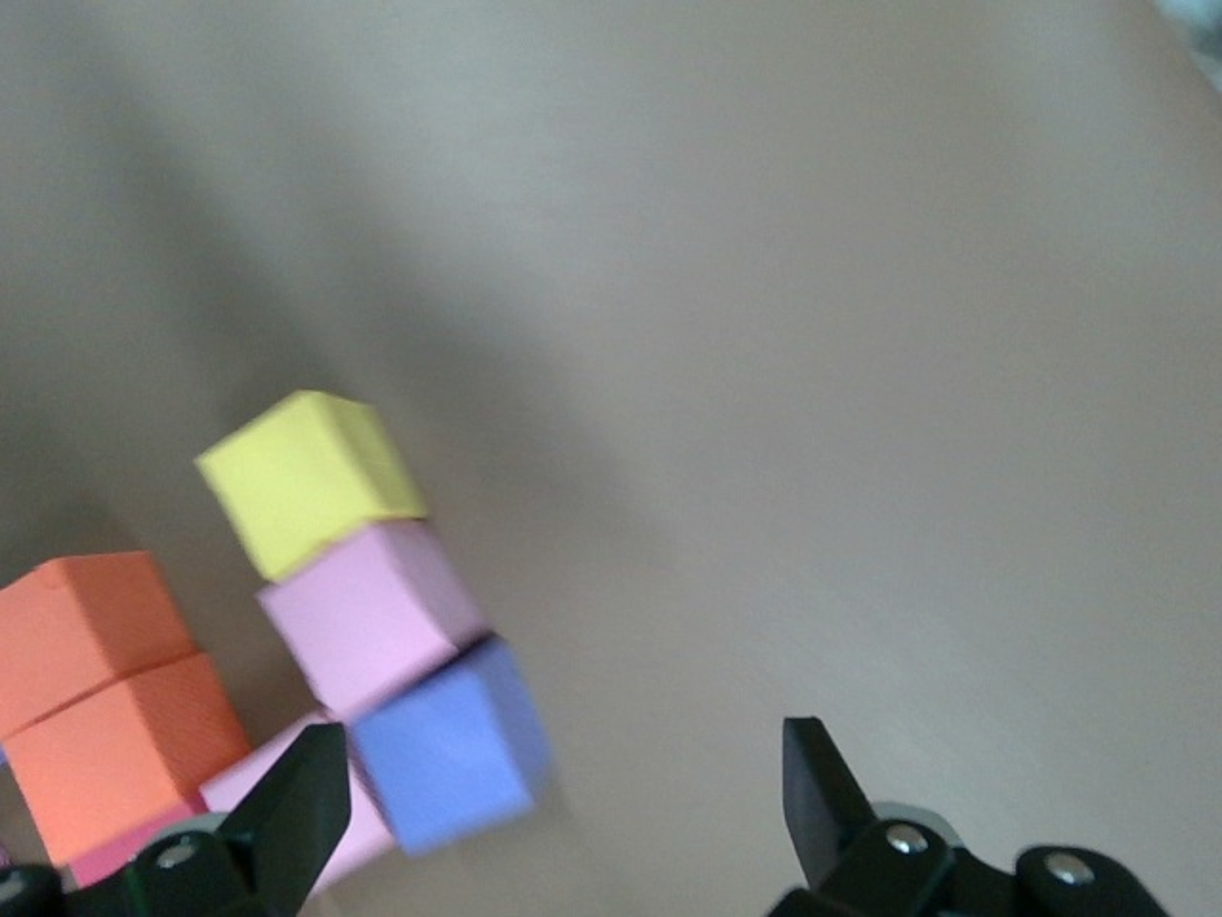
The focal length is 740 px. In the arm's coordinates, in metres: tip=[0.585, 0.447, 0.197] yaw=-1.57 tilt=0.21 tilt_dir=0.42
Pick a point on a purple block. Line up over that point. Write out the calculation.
Purple block: pixel (379, 612)
Going straight down, the gripper lands at: (627, 614)
Offset right in the image ≈ -0.098 m
Offset up in the image ≈ 0.010 m
Image right, in the arm's axes = (cos(yaw), sin(yaw)) = (cos(-1.57), sin(-1.57)) = (0.001, -1.000)
Image up, in the arm's axes = (-sin(yaw), cos(yaw)) = (1.000, 0.001)
Move = offset right × image right + offset up × image up = -0.098 × (0.001, -1.000) + 0.010 × (1.000, 0.001) = (0.010, 0.098) m
Goal = tip + move = (0.585, 0.447) + (0.010, 0.098) = (0.595, 0.545) m
Length of the move = √(0.010² + 0.098²) = 0.099 m
Lined up before the move (within 0.02 m)? 0.099 ≥ 0.02, so no
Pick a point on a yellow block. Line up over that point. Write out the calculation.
Yellow block: pixel (312, 472)
Going straight down, the gripper lands at: (627, 614)
Offset right in the image ≈ -0.134 m
Offset up in the image ≈ 0.070 m
Image right, in the arm's axes = (cos(yaw), sin(yaw)) = (cos(-1.57), sin(-1.57)) = (0.001, -1.000)
Image up, in the arm's axes = (-sin(yaw), cos(yaw)) = (1.000, 0.001)
Move = offset right × image right + offset up × image up = -0.134 × (0.001, -1.000) + 0.070 × (1.000, 0.001) = (0.070, 0.134) m
Goal = tip + move = (0.585, 0.447) + (0.070, 0.134) = (0.655, 0.581) m
Length of the move = √(0.070² + 0.134²) = 0.151 m
Lined up before the move (within 0.02 m)? 0.151 ≥ 0.02, so no
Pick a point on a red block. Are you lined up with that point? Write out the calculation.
Red block: pixel (96, 619)
Going straight down, the gripper lands at: (627, 614)
Offset right in the image ≈ -0.234 m
Offset up in the image ≈ 0.006 m
Image right, in the arm's axes = (cos(yaw), sin(yaw)) = (cos(-1.57), sin(-1.57)) = (0.001, -1.000)
Image up, in the arm's axes = (-sin(yaw), cos(yaw)) = (1.000, 0.001)
Move = offset right × image right + offset up × image up = -0.234 × (0.001, -1.000) + 0.006 × (1.000, 0.001) = (0.006, 0.234) m
Goal = tip + move = (0.585, 0.447) + (0.006, 0.234) = (0.591, 0.681) m
Length of the move = √(0.006² + 0.234²) = 0.234 m
Lined up (within 0.02 m)? 0.234 ≥ 0.02, so no
